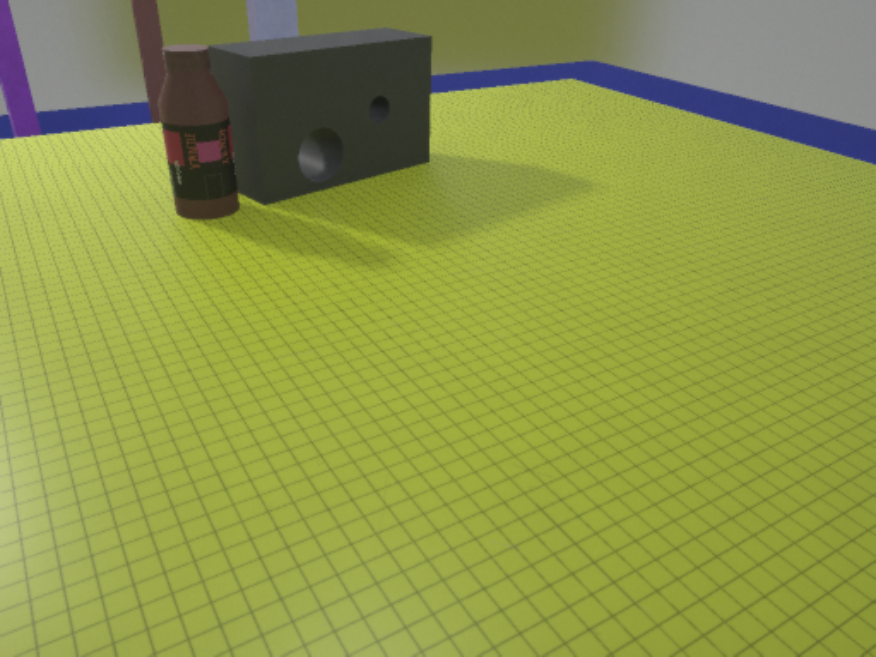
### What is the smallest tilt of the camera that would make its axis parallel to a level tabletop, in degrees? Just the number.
30

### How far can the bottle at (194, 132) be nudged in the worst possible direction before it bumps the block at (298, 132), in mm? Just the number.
13

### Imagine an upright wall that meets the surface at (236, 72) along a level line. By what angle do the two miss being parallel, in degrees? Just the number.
0

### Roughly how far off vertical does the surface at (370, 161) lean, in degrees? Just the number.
0

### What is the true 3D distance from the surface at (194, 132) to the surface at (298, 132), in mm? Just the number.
84

